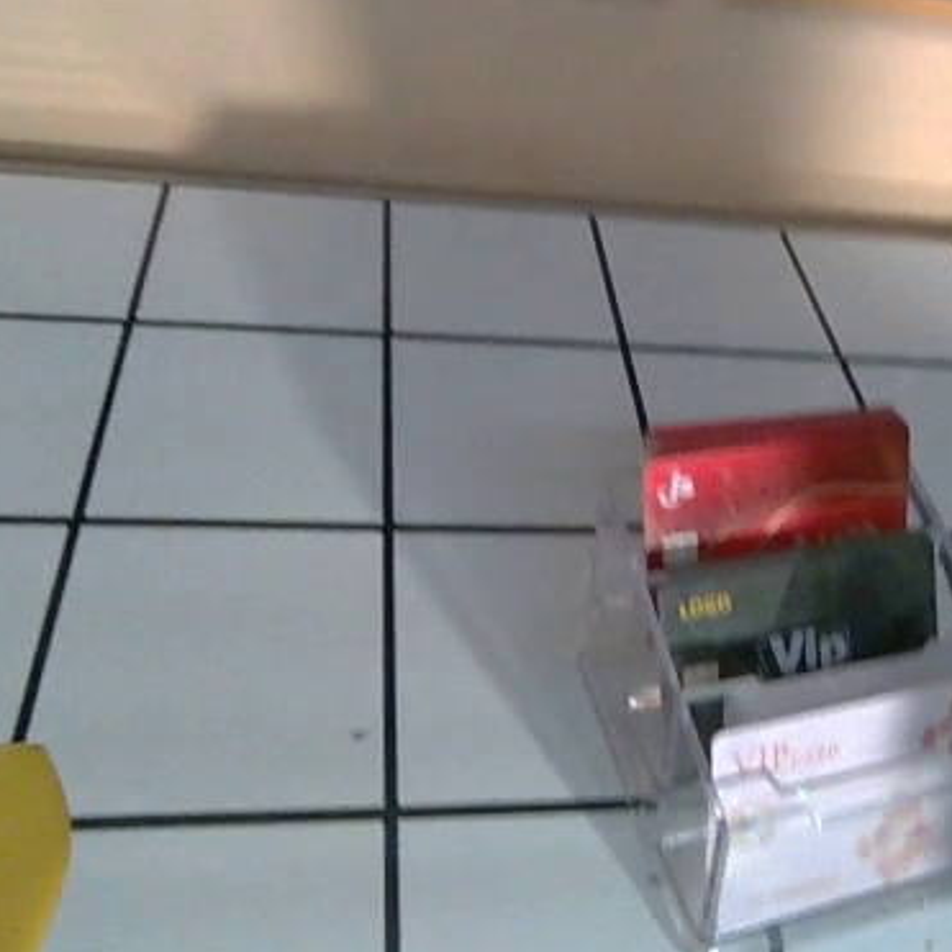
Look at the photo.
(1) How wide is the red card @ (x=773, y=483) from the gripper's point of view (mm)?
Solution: Best guess: 38 mm.
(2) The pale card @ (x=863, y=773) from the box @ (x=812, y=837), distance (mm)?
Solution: Around 21 mm, point to point.
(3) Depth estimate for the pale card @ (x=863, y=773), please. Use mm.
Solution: I'd say 259 mm.
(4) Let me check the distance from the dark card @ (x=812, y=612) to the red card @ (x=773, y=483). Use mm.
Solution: roughly 37 mm
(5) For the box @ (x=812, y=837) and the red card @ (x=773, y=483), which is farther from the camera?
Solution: Looks like the red card.
